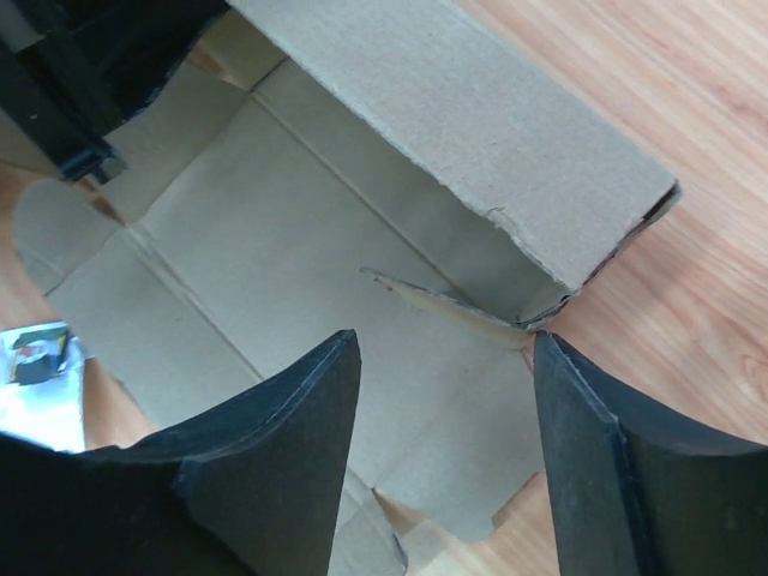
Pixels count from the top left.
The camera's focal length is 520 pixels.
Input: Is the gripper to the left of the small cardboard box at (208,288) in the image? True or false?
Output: False.
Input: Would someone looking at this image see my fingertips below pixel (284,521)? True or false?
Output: False.
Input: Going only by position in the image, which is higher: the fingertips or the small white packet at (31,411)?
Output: The fingertips.
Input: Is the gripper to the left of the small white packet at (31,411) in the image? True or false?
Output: False.
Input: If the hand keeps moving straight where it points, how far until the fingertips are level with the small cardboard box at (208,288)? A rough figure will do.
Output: 72 mm.
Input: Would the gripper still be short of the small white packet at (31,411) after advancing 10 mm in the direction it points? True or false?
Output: True.
